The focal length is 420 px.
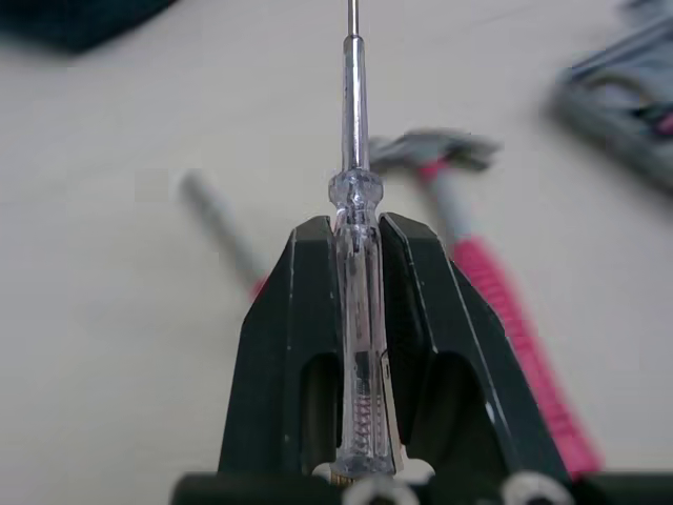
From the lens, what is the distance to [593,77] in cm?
27.2

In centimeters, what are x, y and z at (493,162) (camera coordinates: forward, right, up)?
(24.2, 9.2, 5.3)

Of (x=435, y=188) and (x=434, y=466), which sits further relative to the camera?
(x=435, y=188)

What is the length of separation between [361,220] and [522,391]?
0.05m

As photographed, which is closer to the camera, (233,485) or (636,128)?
(233,485)

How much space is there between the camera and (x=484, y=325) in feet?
0.20

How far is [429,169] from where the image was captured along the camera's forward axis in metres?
0.23

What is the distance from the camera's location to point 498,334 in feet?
0.20

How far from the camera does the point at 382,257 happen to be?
0.09m

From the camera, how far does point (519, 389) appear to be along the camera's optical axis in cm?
5.7

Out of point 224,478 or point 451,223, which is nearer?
point 224,478

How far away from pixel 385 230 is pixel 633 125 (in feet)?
0.75

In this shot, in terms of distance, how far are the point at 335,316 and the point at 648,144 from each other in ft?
0.79

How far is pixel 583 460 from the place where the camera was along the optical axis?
142 mm

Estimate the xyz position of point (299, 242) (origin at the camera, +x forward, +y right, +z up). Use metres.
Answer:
(0.077, -0.007, 0.002)

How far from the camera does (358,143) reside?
114 millimetres

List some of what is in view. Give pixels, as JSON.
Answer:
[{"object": "clear screwdriver", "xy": [355, 158]}]

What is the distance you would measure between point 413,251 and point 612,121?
0.24 m
